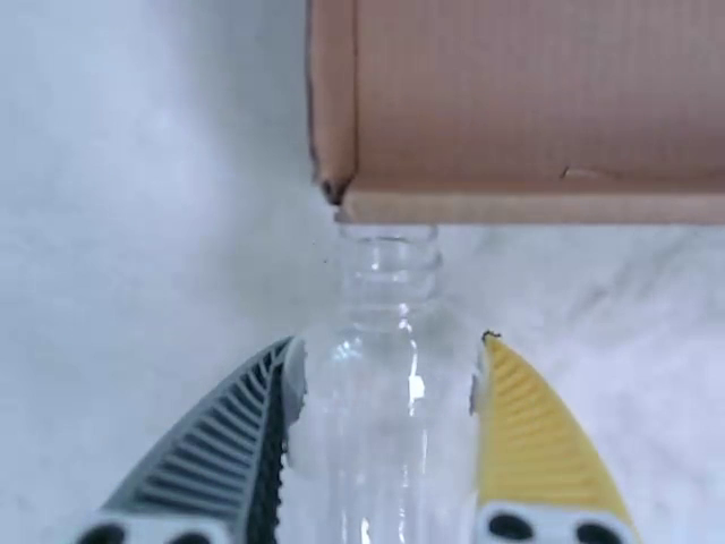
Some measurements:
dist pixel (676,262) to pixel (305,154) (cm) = 9.9
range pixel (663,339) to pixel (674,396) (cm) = 1.7
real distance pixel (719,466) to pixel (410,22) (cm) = 14.5
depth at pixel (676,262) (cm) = 13.2
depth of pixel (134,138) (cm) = 12.9
